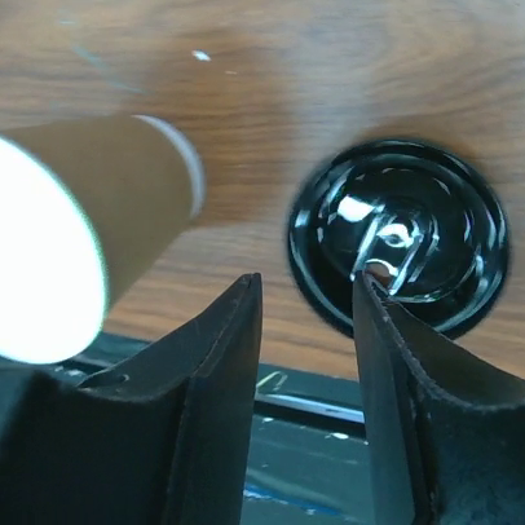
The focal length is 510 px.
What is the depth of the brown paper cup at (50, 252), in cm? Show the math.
Actual size ≈ 8.5 cm
Edge pixels: (42, 125), (58, 360)
Size in pixels = √((58 - 42)² + (360 - 125)²) = 236 px
Depth = focal length × actual size / size in pixels = 510 × 8.5 / 236 = 18.4 cm
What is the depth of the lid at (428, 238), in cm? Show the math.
Actual size ≈ 9.0 cm
Edge pixels: (288, 235), (507, 240)
Size in pixels = √((507 - 288)² + (240 - 235)²) = 219 px
Depth = focal length × actual size / size in pixels = 510 × 9.0 / 219 = 21.0 cm
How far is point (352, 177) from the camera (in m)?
0.21
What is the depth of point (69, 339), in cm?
18.0
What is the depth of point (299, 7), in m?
0.20
